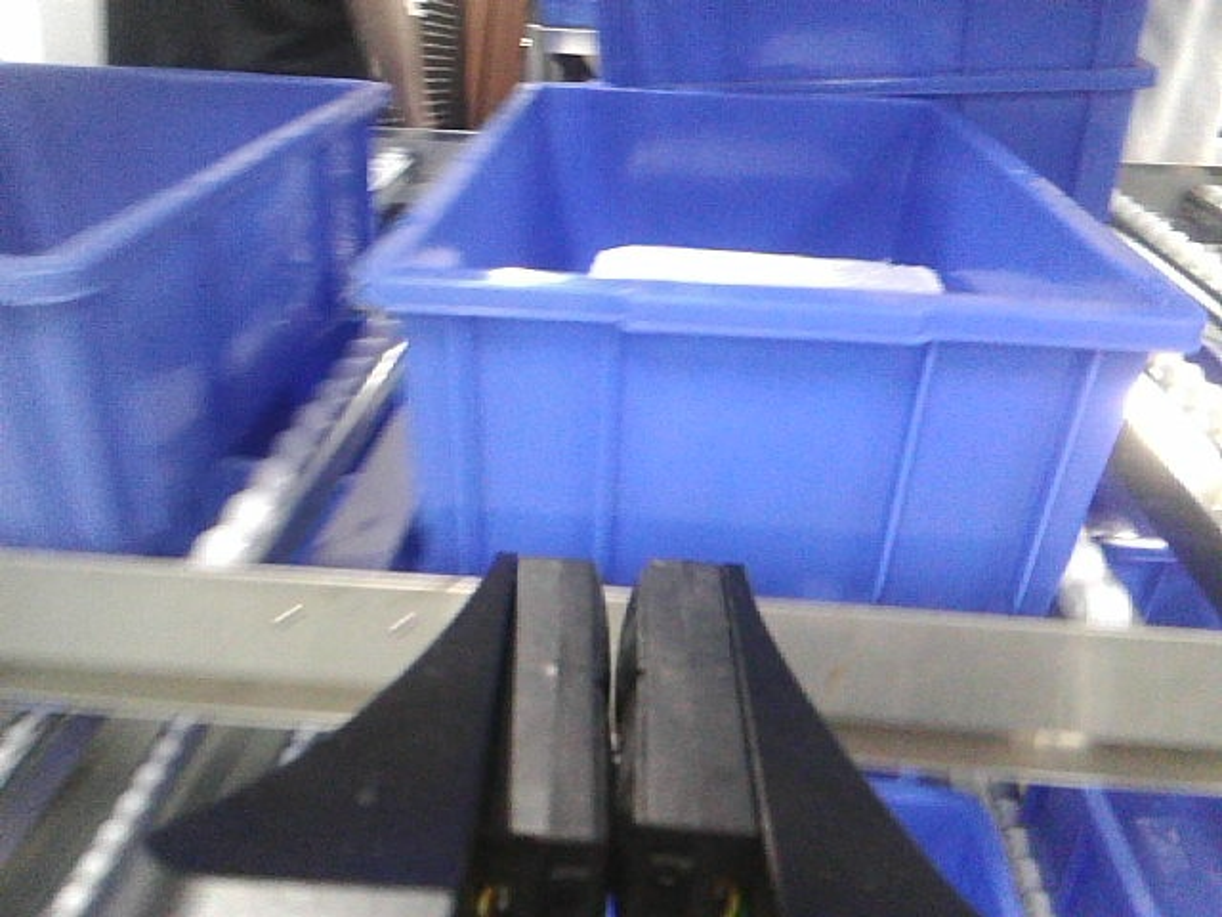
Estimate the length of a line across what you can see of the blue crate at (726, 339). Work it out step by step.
Real size: about 32.4 cm
Opposite edges: (394, 315), (1139, 371)
Size in the image = sqrt((1139 - 394)^2 + (371 - 315)^2) = 747 px
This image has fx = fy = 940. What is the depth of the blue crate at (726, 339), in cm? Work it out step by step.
Distance from the camera = focal length * real size / size in the image = 940 * 32.4 / 747 = 40.8 cm
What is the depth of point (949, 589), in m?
0.467
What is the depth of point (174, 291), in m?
0.490
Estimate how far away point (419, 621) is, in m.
0.429
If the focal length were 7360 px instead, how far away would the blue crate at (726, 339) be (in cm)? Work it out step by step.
Distance from the camera = focal length * real size / size in the image = 7360 * 32.4 / 747 = 319.2 cm
